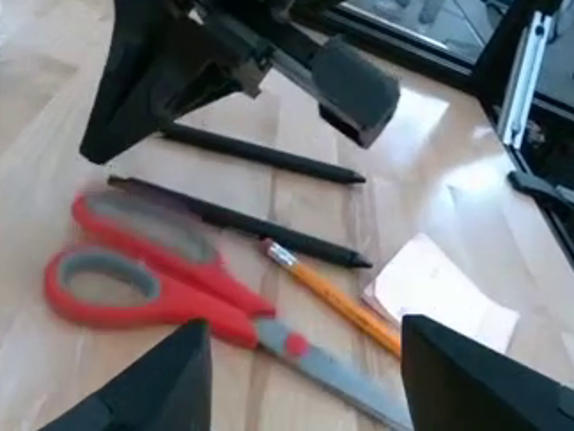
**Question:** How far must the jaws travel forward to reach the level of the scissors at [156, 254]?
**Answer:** ~5 inches.

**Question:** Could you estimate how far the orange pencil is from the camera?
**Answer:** ~11 inches.

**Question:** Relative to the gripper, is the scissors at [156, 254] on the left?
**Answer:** Yes.

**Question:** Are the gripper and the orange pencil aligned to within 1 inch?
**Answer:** No.

